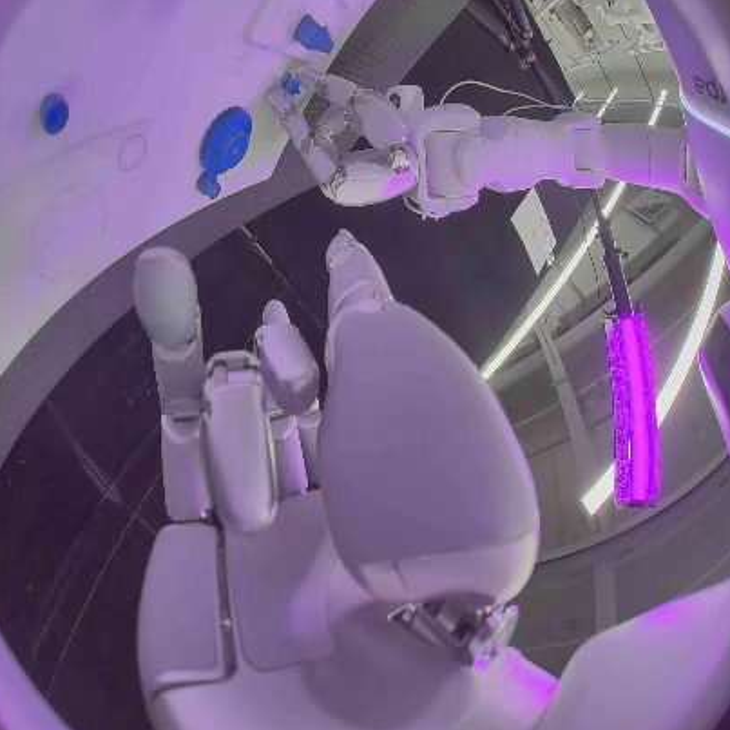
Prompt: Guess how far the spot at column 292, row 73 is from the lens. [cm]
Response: 17.5 centimeters.

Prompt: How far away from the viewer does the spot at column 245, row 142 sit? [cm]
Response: 18.1 centimeters.

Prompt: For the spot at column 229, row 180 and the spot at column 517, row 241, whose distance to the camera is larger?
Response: The spot at column 517, row 241.

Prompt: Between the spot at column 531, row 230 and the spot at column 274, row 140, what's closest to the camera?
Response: The spot at column 274, row 140.

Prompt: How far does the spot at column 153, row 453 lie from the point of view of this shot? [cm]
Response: 50.5 centimeters.

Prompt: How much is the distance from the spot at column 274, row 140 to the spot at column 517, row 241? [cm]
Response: 110.0 centimeters.

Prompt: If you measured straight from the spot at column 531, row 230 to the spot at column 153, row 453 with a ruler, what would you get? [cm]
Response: 166.9 centimeters.

